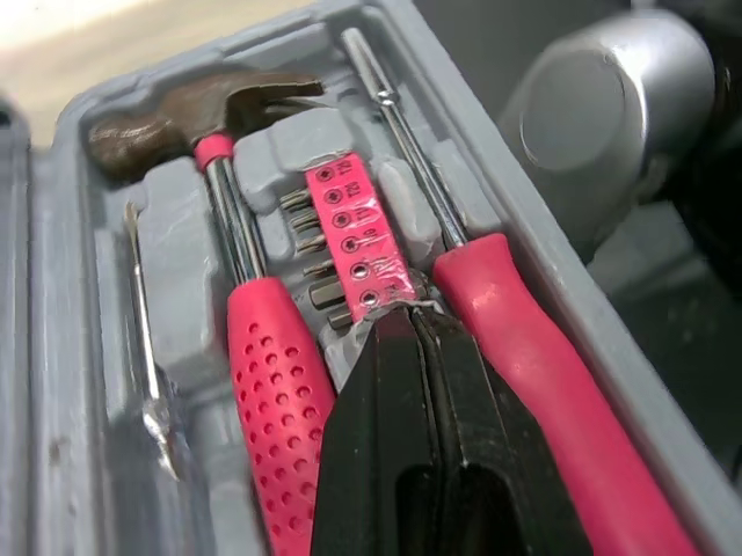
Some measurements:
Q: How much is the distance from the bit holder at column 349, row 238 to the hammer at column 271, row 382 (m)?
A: It comes to 0.036 meters.
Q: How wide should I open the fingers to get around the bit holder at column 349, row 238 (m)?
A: My estimate is 0.014 meters.
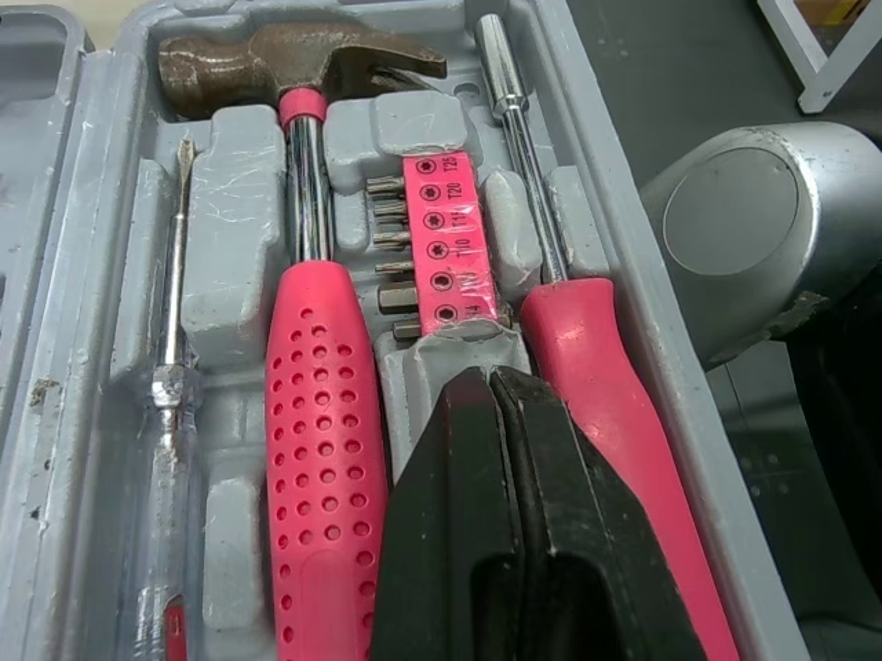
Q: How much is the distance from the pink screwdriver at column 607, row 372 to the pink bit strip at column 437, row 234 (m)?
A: It comes to 0.045 meters.
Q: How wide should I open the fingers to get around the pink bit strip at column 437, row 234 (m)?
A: My estimate is 0.016 meters.
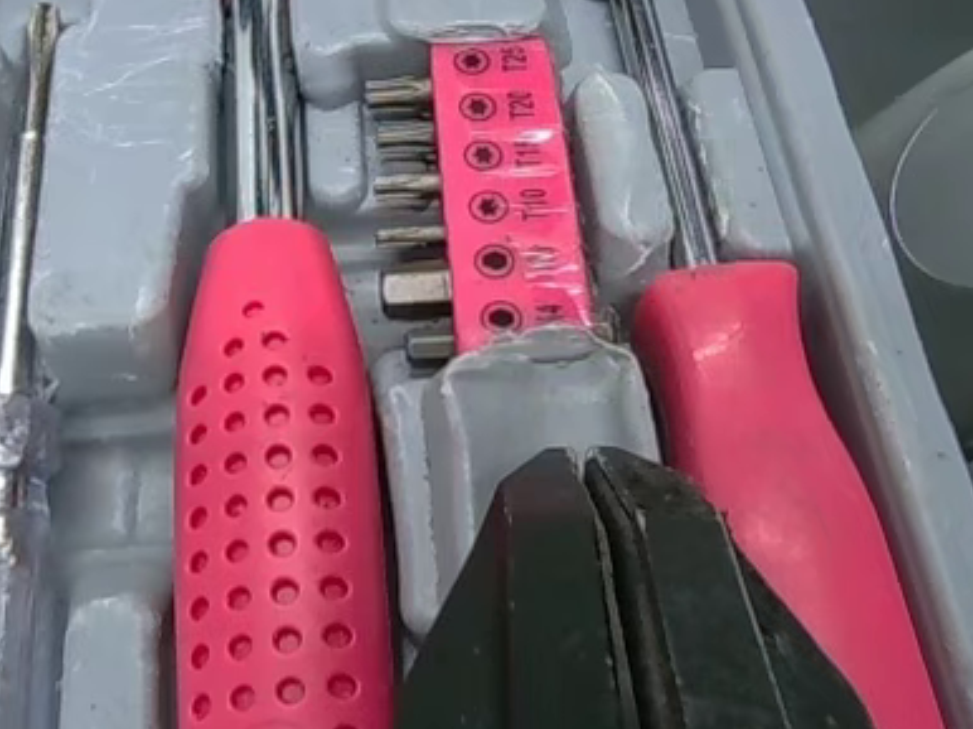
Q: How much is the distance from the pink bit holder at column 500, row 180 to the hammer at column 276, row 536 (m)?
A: It comes to 0.050 meters.
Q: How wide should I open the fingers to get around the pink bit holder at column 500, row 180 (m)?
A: My estimate is 0.016 meters.
